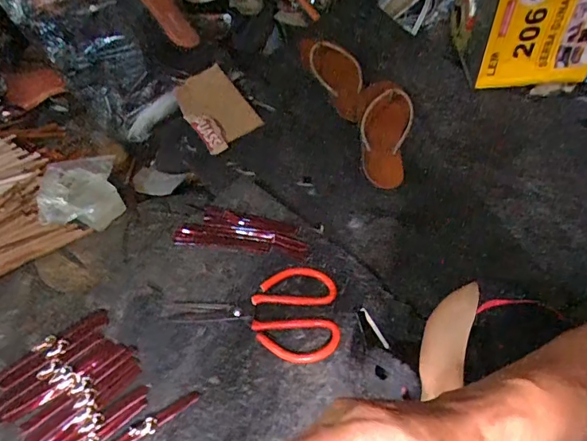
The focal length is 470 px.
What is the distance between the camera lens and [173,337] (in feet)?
1.95

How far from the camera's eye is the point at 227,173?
2.599 ft

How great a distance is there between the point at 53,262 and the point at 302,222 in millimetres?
372

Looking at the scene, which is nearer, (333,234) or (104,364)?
(104,364)

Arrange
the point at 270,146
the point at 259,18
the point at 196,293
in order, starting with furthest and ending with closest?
the point at 259,18
the point at 270,146
the point at 196,293

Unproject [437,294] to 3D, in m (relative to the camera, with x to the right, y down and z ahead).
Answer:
(0.202, 0.105, 0.659)

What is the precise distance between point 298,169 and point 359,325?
0.981 feet

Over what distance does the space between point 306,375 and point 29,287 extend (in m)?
0.41

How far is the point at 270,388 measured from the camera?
1.823 feet

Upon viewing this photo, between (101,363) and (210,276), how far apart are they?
169 mm

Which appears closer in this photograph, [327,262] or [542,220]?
[327,262]

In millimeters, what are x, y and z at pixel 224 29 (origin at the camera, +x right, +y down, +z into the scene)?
(-150, -414, 1018)

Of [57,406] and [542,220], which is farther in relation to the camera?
[542,220]

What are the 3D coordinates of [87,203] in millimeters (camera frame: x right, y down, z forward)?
(-312, -26, 712)

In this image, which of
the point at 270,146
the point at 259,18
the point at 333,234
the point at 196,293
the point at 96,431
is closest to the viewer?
the point at 96,431

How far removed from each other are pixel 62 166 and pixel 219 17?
1.622ft

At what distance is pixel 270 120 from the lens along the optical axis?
0.85 m

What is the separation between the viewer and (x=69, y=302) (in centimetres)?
63.2

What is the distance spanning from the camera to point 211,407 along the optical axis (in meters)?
0.54

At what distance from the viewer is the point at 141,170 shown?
0.83 metres

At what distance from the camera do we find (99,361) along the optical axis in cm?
57.2

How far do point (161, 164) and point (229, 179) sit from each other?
5.61 inches

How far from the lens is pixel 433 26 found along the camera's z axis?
102.5 cm
